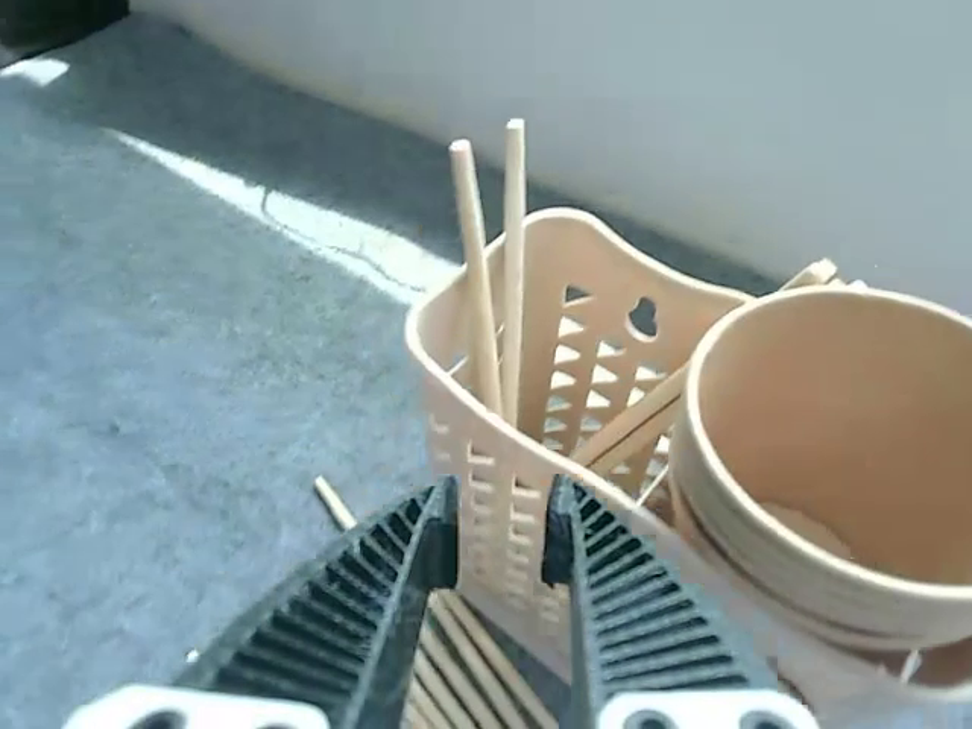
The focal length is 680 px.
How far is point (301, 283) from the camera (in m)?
0.402
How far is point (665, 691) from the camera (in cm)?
7.9
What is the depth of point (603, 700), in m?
0.077
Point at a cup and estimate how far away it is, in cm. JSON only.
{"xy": [851, 427], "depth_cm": 17.7}
